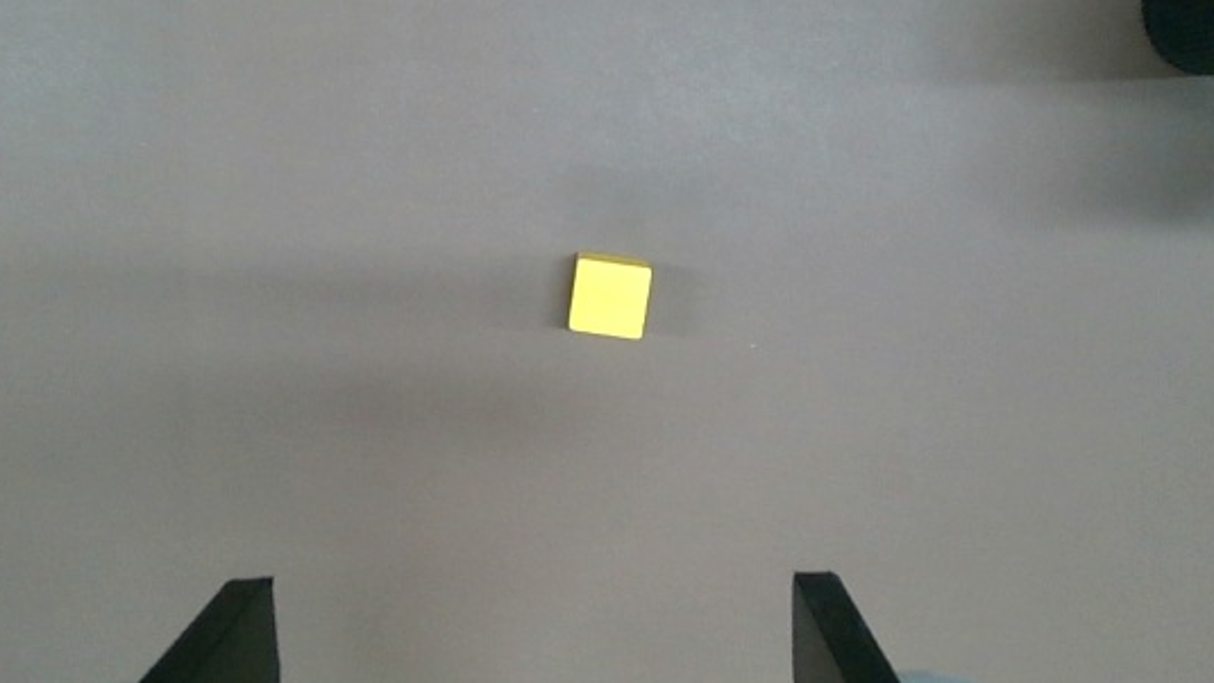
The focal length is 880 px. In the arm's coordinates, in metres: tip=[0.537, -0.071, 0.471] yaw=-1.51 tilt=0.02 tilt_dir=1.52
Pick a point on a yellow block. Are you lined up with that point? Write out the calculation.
Yellow block: pixel (611, 298)
Spot straight below the gripper: (585, 287)
Offset right in the picture ≈ 0.017 m
Offset up in the picture ≈ -0.007 m
Picture right, in the arm's axes = (cos(yaw), sin(yaw)) = (cos(-1.51), sin(-1.51)) = (0.061, -0.998)
Picture up, in the arm's axes = (-sin(yaw), cos(yaw)) = (0.998, 0.061)
Move = offset right × picture right + offset up × picture up = 0.017 × (0.061, -0.998) + (-0.007) × (0.998, 0.061) = (-0.006, -0.017) m
Goal = tip + move = (0.537, -0.071) + (-0.006, -0.017) = (0.531, -0.088) m
Length of the move = √((-0.006)² + (-0.017)²) = 0.018 m
Lined up (within 0.02 m)? 0.018 < 0.02, so yes
